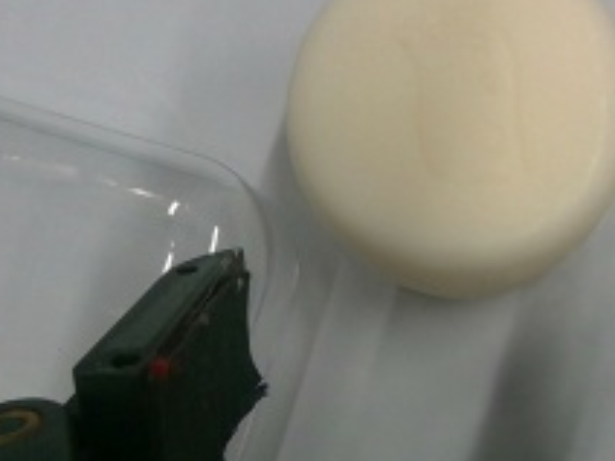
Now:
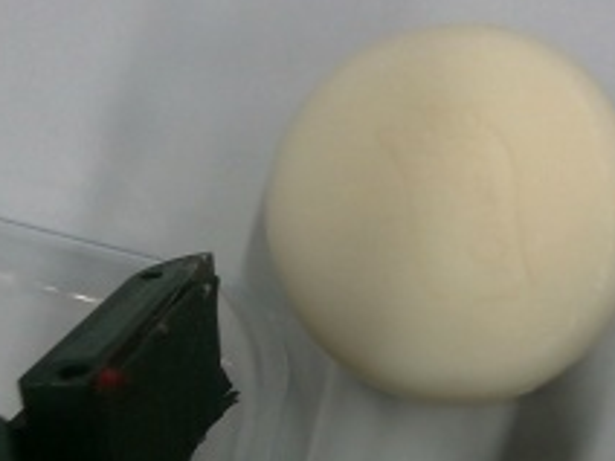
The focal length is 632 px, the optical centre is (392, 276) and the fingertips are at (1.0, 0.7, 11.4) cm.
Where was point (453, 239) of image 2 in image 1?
[457, 124]
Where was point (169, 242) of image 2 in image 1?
[206, 134]
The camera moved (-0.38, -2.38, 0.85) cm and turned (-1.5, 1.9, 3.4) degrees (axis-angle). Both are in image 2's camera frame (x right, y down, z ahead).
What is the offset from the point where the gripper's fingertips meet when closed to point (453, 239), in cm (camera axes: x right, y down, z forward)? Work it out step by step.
In image 1: (457, 124)
Lens distortion: small
Without the rotation = (457, 124) rotated by (1.5, -1.9, -3.4) degrees = (427, 104)
Disparity in y = 104 − 239 = -135 px
Pixels from centre = 104 − 276 = -172 px
Depth = (focal length × move down − pixels from centre × move ahead) / disparity = (632 × (-2.38) − (-172) × 0.85) / (-135) = (-1504.16 − (-146.2)) / (-135) = -1357.96 / (-135) = 10.1 cm
Right of the camera = (x − centre x) × depth / focal length = (453 − 392) × 10.1 / 632 = 1.0 cm
Down from the camera = (y − centre y) × depth / focal length = (239 − 276) × 10.1 / 632 = -0.6 cm
Offset = (right, down, depth) − fingertips = (1.0, -0.6, 10.1) − (1.0, 0.7, 11.4) = (0.0, -1.3, -1.3) cm
Is that point where the fingertips would close? maybe
